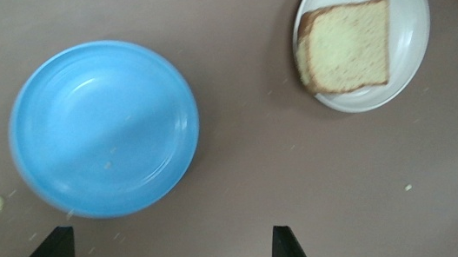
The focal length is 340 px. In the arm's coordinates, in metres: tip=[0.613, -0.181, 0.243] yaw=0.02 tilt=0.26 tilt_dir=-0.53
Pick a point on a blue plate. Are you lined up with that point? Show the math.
Blue plate: at (104, 120)
Where the gripper would land: (142, 116)
Error right in the image ≈ -0.043 m
Error up in the image ≈ -0.001 m
Image right, in the arm's axes = (cos(yaw), sin(yaw)) = (cos(0.02), sin(0.02)) = (1.000, 0.020)
Image up, in the arm's axes = (-sin(yaw), cos(yaw)) = (-0.020, 1.000)
Move = error right × image right + error up × image up = -0.043 × (1.000, 0.020) + (-0.001) × (-0.020, 1.000) = (-0.043, -0.002) m
Goal = tip + move = (0.613, -0.181) + (-0.043, -0.002) = (0.570, -0.183) m
Distance to move = √((-0.043)² + (-0.002)²) = 0.043 m
Lined up (within 0.02 m)? 0.043 ≥ 0.02, so no
